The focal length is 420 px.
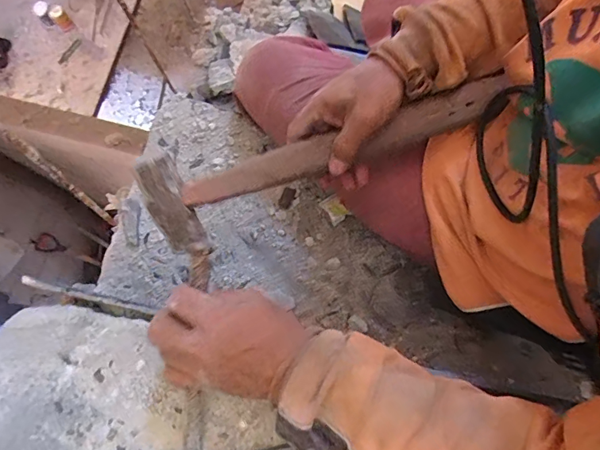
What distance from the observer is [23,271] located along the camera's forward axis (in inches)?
88.48

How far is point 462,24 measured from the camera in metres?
0.367

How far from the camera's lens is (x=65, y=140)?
1.467m

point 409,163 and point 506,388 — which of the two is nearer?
point 409,163

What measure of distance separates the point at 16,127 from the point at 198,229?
4.504 ft

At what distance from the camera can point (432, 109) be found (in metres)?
0.396

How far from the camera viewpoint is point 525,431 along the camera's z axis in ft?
0.893

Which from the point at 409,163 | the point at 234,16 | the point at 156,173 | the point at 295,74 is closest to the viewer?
the point at 156,173

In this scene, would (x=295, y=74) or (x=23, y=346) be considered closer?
(x=23, y=346)

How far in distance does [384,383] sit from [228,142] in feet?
1.317

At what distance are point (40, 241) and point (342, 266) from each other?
7.461ft

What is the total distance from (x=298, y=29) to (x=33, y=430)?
869 mm

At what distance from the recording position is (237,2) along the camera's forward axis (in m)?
1.298

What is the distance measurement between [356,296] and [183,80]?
0.535 metres

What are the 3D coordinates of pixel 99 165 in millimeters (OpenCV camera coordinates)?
(-795, -238, 1685)

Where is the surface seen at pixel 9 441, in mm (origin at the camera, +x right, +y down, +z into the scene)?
(-247, 184, 361)

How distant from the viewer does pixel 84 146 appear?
4.849 ft

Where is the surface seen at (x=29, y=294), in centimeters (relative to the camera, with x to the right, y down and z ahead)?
(-137.7, 35.5, 216.3)

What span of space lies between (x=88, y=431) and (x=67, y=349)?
73mm

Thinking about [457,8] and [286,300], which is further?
[286,300]

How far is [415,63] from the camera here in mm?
364

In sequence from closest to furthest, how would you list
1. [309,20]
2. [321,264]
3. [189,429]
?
[189,429]
[321,264]
[309,20]

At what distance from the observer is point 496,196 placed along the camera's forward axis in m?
0.356
